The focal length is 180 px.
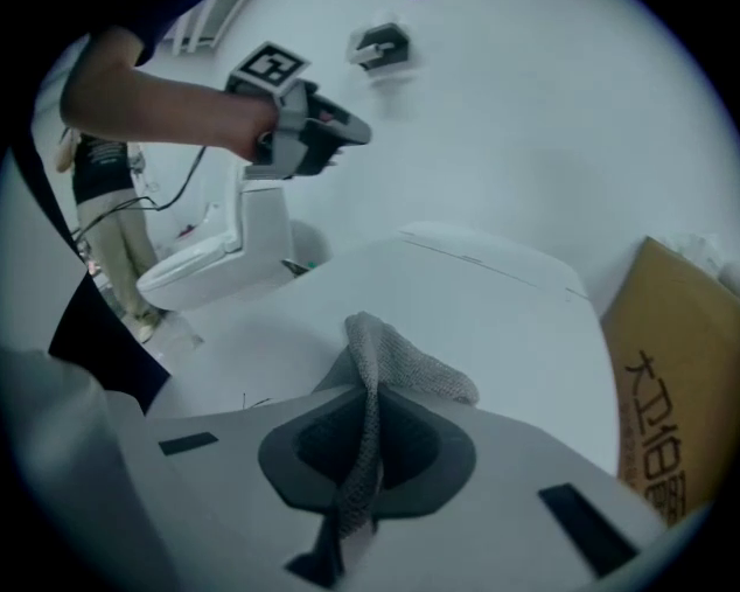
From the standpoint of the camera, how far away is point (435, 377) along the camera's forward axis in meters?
0.105

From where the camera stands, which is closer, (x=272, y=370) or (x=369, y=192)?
(x=272, y=370)

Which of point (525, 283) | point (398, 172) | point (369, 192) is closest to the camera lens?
point (525, 283)

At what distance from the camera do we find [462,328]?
0.170 meters

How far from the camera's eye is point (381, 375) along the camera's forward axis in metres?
0.108

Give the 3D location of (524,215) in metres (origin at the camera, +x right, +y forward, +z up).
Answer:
(0.418, 0.361, 0.218)

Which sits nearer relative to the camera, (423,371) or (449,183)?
(423,371)

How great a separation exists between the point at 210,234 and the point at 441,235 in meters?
1.731

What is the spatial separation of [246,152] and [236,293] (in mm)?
778

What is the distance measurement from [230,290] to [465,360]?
2.943 feet

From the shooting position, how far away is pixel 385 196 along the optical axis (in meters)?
0.599

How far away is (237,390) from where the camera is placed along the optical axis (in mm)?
120

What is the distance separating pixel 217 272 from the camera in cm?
58.9

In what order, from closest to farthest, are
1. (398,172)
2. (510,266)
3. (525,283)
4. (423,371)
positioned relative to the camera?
(423,371)
(525,283)
(510,266)
(398,172)

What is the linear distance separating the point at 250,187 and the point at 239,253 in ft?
0.889

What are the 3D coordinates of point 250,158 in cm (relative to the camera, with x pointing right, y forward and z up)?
(-13.5, 14.6, 15.5)

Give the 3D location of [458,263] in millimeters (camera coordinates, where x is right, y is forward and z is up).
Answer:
(147, 274, 55)

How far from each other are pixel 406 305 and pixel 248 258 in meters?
0.737

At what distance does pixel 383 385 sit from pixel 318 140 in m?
0.285

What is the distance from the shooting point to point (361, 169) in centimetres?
59.9

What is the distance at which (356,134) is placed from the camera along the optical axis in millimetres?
199

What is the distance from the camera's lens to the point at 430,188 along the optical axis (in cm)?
49.1

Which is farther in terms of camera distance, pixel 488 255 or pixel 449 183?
pixel 449 183
